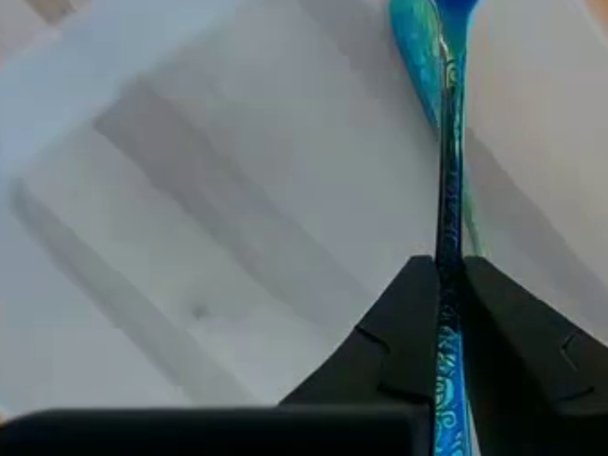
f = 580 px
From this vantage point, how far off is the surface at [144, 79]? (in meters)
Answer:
0.210 meters
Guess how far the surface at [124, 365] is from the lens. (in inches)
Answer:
8.9 inches
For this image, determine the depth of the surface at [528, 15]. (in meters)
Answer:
0.211 meters
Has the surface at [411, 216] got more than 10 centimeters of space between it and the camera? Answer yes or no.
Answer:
yes
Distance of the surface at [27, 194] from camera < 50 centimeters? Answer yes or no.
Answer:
yes
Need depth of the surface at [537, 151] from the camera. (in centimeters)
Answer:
21.9 centimeters
